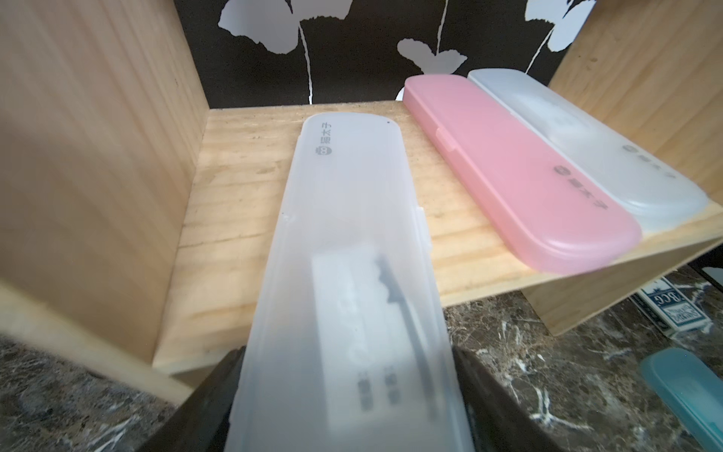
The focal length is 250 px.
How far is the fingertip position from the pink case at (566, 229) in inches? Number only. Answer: 5.0
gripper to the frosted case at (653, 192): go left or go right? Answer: right
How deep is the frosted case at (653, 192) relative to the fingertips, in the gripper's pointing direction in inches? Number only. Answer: 3.5
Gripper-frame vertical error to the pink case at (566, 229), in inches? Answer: 0.9 up
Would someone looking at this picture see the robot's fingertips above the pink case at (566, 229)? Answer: no
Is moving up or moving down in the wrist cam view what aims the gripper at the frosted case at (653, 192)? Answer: up
